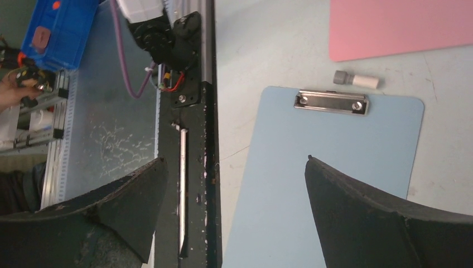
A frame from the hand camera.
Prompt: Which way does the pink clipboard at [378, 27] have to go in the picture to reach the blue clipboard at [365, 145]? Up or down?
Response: Down

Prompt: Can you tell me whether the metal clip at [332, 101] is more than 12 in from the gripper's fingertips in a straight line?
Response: Nope

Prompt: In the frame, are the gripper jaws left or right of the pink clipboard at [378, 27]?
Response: Left

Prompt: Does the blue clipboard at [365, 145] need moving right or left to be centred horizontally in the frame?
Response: Left

